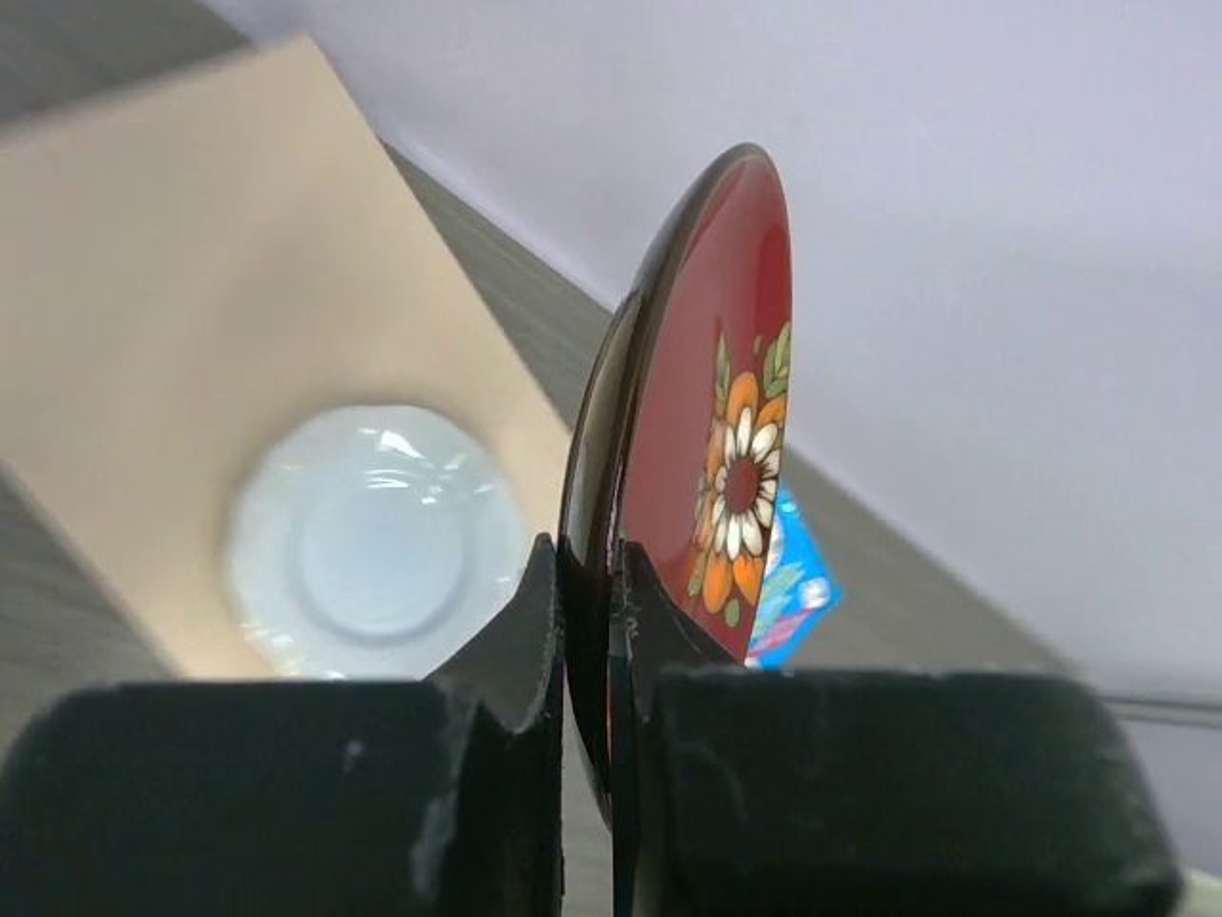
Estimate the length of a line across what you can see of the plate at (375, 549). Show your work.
Physical size ≈ 15.6 cm
Edge pixels: (228, 542), (526, 542)
Apparent size = 526 − 228 = 298 px
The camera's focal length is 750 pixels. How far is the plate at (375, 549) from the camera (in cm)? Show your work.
Depth = focal length × physical size / apparent size = 750 × 15.6 / 298 = 39.3 cm
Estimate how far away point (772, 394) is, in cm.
22.9
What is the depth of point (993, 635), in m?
0.724
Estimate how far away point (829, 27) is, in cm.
31.2
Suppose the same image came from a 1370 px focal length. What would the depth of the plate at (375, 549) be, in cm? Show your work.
Depth = focal length × physical size / apparent size = 1370 × 15.6 / 298 = 71.7 cm
